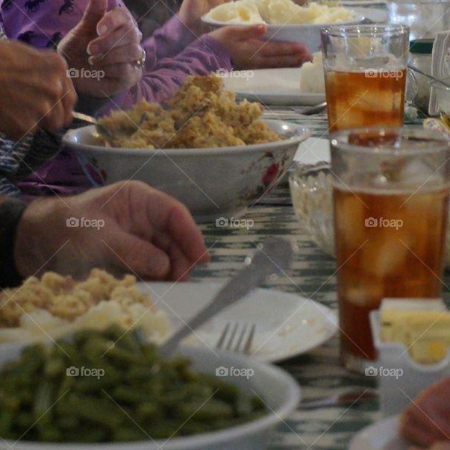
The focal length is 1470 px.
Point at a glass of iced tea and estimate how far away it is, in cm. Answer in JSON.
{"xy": [386, 223], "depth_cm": 99.7}
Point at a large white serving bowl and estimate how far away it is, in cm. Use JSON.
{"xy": [195, 169], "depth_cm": 132.0}
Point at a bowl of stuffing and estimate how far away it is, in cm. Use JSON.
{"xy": [193, 148], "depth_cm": 134.0}
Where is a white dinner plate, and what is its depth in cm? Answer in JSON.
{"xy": [190, 297], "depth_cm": 108.8}
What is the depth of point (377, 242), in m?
1.000
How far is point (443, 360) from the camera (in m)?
0.921
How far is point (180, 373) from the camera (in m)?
0.907
